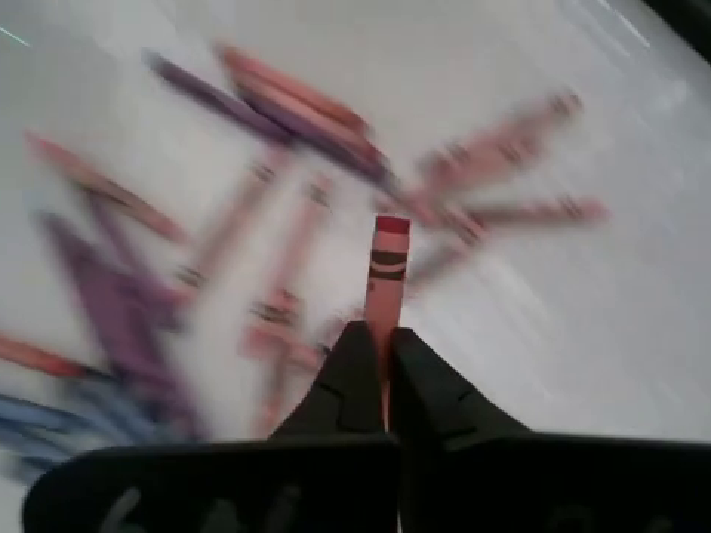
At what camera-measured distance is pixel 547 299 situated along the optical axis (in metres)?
0.214

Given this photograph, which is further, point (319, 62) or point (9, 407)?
point (319, 62)

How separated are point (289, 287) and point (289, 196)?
0.051m

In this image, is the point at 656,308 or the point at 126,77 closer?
the point at 656,308

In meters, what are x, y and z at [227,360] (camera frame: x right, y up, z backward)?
(-0.056, -0.041, -0.208)

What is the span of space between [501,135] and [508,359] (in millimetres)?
120

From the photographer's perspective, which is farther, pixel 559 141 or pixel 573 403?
pixel 559 141

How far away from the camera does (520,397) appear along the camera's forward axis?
0.196 meters

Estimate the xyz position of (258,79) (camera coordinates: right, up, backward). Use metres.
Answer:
(-0.056, 0.109, -0.274)

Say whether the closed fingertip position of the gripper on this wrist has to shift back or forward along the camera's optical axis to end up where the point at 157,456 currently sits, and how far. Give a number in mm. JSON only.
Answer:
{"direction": "back", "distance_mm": 76}

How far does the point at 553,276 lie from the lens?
0.718 feet

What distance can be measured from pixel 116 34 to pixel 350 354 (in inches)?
11.78

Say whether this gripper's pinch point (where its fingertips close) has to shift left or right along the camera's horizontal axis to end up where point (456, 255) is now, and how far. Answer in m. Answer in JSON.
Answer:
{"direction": "right", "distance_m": 0.042}

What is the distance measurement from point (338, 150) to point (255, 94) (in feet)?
0.205

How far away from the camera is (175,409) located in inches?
7.73

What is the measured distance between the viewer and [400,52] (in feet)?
0.936

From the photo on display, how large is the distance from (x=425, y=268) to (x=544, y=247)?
5.6 centimetres

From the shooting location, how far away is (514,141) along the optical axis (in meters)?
0.252

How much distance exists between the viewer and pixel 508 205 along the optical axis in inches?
9.26

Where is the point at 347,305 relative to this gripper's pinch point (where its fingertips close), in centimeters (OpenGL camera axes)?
(-1.0, 0.1, -10.8)

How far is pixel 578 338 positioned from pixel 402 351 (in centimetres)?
14.7

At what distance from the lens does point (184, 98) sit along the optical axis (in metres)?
0.273

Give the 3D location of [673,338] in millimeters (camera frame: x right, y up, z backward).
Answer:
(133, -30, -203)

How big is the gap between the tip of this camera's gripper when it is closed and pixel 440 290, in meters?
0.114

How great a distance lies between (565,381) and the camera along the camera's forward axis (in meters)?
0.198
